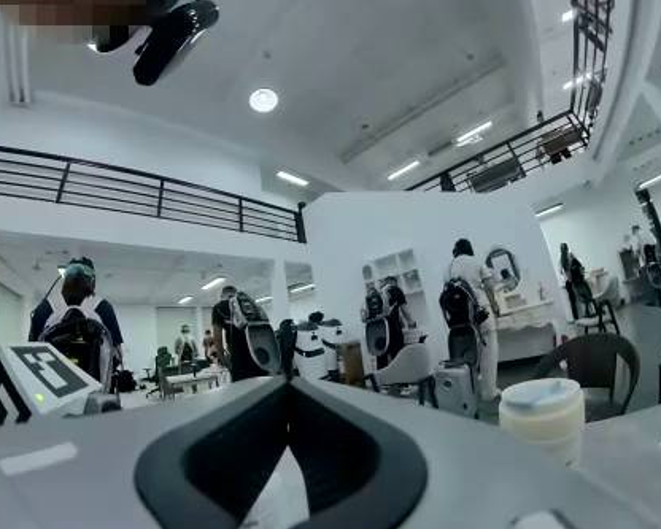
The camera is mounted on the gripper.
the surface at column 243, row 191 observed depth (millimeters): 4663
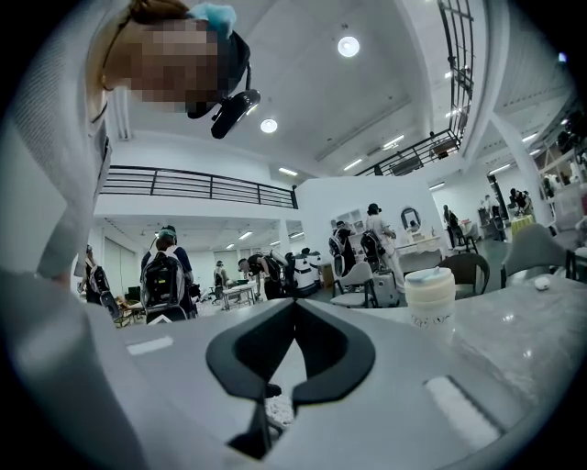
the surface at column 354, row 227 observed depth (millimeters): 3388
